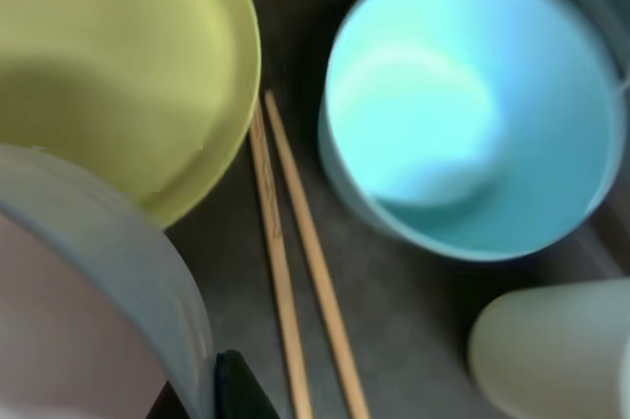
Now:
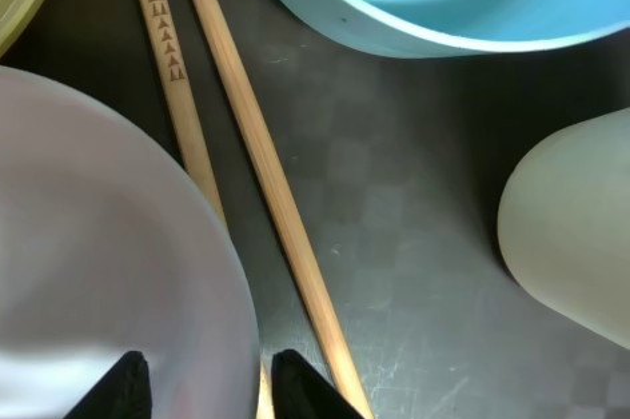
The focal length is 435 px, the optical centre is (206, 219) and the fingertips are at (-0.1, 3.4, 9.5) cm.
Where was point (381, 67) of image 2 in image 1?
[395, 245]
